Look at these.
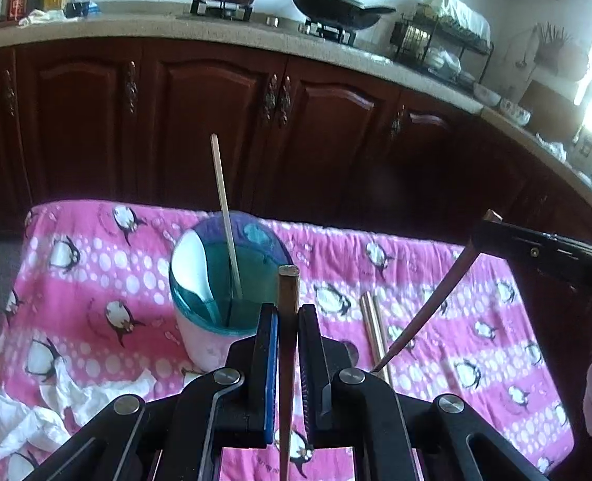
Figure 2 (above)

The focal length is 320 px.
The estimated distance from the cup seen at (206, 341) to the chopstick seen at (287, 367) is 17.4 cm.
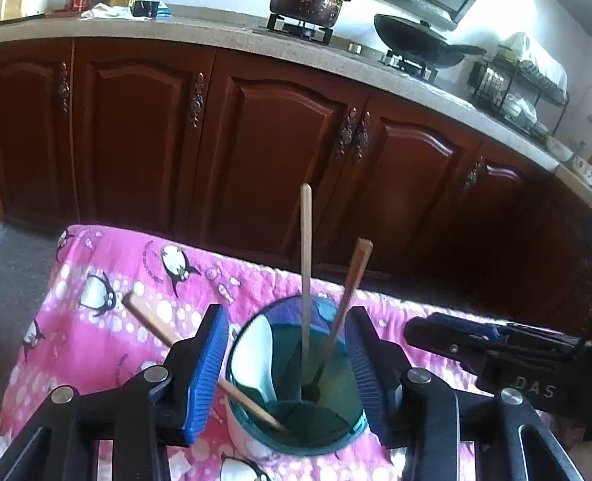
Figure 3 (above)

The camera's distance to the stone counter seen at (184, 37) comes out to 61.6 cm.
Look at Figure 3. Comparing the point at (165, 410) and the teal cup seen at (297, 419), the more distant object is the teal cup seen at (297, 419).
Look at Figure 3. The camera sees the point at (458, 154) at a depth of 87.1 cm.
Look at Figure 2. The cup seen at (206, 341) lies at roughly 26.9 cm from the camera.
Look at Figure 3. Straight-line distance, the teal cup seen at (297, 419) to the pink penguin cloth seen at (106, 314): 23.3 cm.
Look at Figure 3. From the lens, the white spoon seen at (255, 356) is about 23.3 cm away.
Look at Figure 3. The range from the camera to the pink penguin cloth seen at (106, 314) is 30.5 cm.
